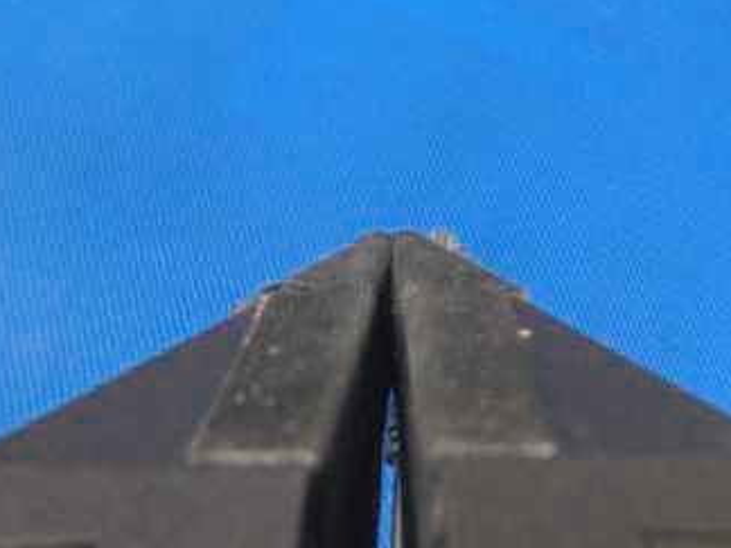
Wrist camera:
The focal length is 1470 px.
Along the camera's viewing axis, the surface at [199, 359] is 10.8 cm out.
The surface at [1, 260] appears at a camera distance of 28.5 cm.
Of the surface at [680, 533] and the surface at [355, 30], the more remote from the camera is the surface at [355, 30].
